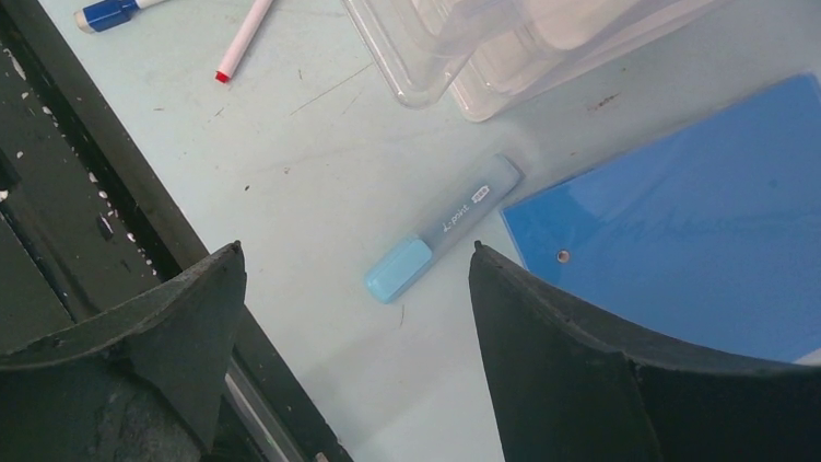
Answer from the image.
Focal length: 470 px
If you scanned the image starting at its left edge, which would you reach last, the blue-capped marker at x=110, y=12 or the blue plastic folder?
Answer: The blue plastic folder
Would it be false to say the blue plastic folder is to the left of the red-capped marker at x=233, y=56 from the camera's view?
Answer: Yes
Which sideways direction, left or right, would bring the gripper nearer to the red-capped marker at x=233, y=56 as the camera sees it?
Answer: Left
